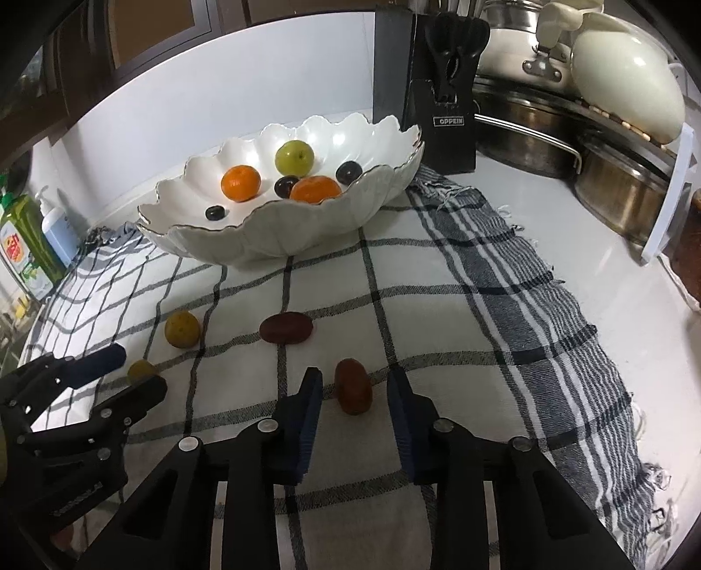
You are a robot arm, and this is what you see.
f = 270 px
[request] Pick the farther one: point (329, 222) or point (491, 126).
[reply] point (491, 126)
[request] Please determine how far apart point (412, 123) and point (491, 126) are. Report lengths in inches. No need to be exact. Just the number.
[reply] 6
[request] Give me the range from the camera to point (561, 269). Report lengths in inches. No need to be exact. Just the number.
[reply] 7
